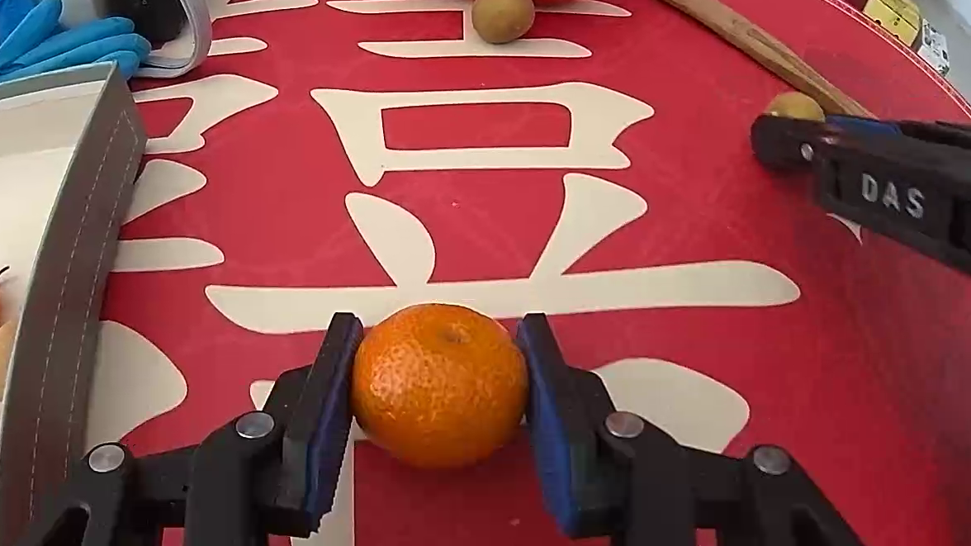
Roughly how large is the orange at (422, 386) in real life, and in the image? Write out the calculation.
Actual size: about 3.5 cm
Opposite edges: (352, 386), (528, 386)
Size in the image = 528 - 352 = 176 px
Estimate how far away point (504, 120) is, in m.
0.184
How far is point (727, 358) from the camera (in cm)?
12.7
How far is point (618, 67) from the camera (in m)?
0.209
